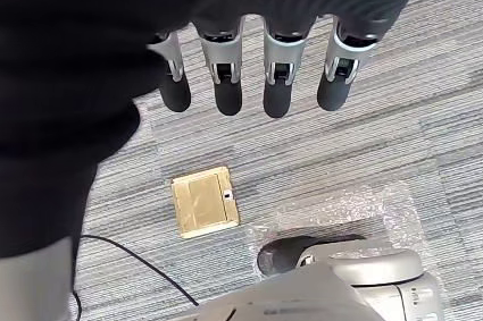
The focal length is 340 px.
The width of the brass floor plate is 0.111 meters.
